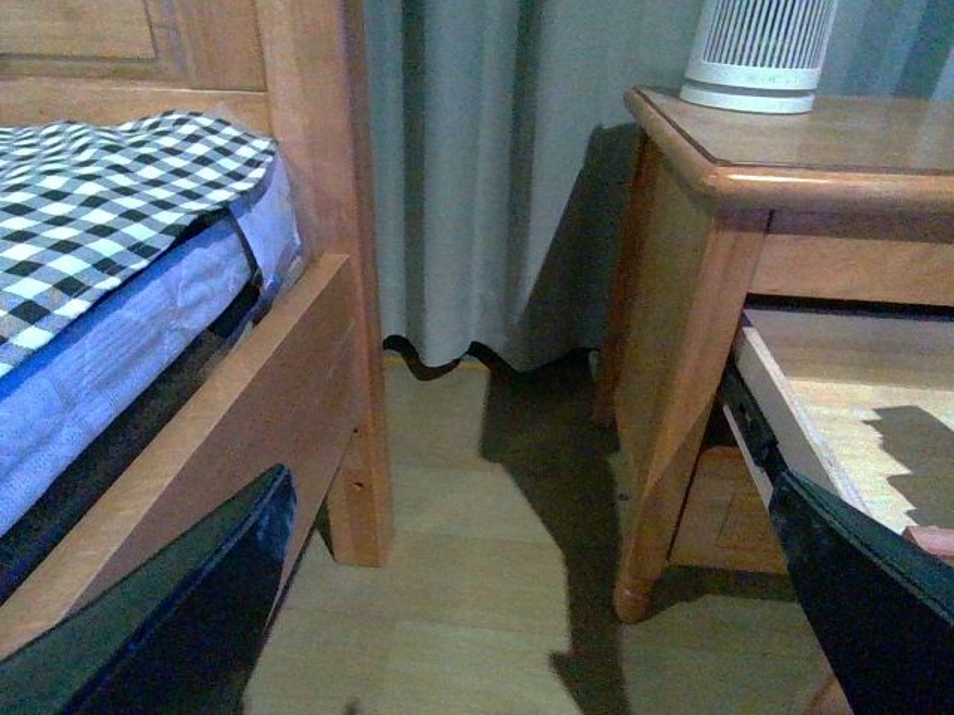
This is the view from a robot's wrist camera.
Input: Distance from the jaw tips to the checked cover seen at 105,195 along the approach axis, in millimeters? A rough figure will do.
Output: 211 mm
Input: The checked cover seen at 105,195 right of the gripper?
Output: no
